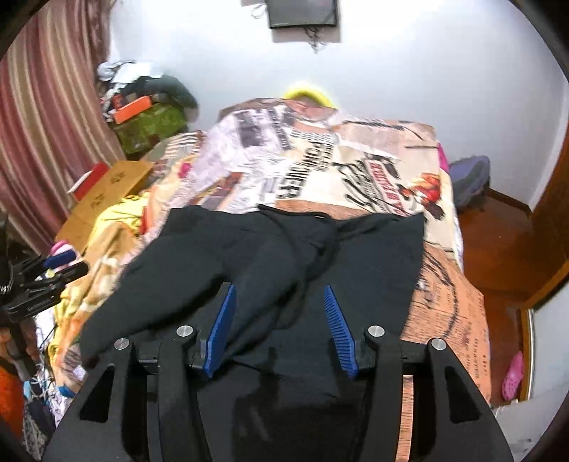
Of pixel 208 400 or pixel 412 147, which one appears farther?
pixel 412 147

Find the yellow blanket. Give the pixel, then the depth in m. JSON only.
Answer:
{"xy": [114, 224], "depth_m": 0.444}

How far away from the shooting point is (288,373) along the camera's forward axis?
7.46 inches

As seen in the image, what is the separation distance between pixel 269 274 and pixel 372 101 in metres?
1.350

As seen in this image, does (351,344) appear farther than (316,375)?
No

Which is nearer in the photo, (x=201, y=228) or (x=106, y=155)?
(x=201, y=228)

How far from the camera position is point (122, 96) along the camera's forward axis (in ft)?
3.343

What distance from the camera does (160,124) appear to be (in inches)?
51.03

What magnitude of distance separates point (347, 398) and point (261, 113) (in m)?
0.730

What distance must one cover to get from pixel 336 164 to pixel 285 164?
162mm

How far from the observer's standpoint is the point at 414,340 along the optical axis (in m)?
0.196

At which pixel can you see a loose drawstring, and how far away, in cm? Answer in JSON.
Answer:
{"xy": [331, 242], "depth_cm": 26.7}

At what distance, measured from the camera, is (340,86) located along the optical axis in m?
1.076

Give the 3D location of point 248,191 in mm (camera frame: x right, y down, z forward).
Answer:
(-62, -93, 442)

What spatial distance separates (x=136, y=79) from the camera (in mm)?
968

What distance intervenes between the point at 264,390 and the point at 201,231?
28.9 cm

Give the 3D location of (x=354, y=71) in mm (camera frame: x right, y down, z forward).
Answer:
(450, -978, 967)

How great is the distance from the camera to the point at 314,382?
177 millimetres

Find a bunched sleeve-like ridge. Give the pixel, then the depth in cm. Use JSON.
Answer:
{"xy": [274, 263], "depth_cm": 25.5}

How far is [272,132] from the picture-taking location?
1.992 ft
